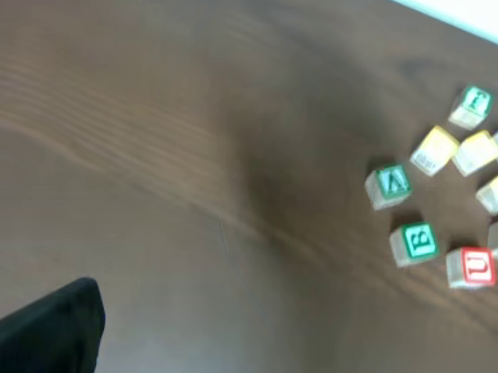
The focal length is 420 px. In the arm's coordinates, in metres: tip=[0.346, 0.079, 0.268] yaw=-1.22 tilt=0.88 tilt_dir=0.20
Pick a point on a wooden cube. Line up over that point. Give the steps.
Wooden cube: pixel (413, 245)
Going straight down, the gripper lands at: (241, 328)
Offset right in the picture: about 0.147 m
Offset up in the picture: about 0.069 m
Picture right, in the arm's axes = (cos(yaw), sin(yaw)) = (cos(-1.22), sin(-1.22)) = (0.344, -0.939)
Picture up, in the arm's axes = (-sin(yaw), cos(yaw)) = (0.939, 0.344)
Move = offset right * picture right + offset up * picture up = 0.147 * (0.344, -0.939) + 0.069 * (0.939, 0.344) = (0.115, -0.114) m
Target = tip + move = (0.346, 0.079) + (0.115, -0.114) = (0.461, -0.035) m
Length of the move = sqrt(0.115^2 + (-0.114)^2) = 0.162 m
Already lined up (within 0.02 m)? 0.162 >= 0.02, so no
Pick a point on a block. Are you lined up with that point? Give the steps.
Block: pixel (437, 149)
Going straight down, the gripper lands at: (241, 328)
Offset right in the picture: about 0.180 m
Offset up in the picture: about 0.166 m
Picture right, in the arm's axes = (cos(yaw), sin(yaw)) = (cos(-1.22), sin(-1.22)) = (0.344, -0.939)
Picture up, in the arm's axes = (-sin(yaw), cos(yaw)) = (0.939, 0.344)
Move = offset right * picture right + offset up * picture up = 0.180 * (0.344, -0.939) + 0.166 * (0.939, 0.344) = (0.218, -0.112) m
Target = tip + move = (0.346, 0.079) + (0.218, -0.112) = (0.564, -0.033) m
Length of the move = sqrt(0.218^2 + (-0.112)^2) = 0.245 m
Lined up (within 0.02 m)? 0.245 >= 0.02, so no
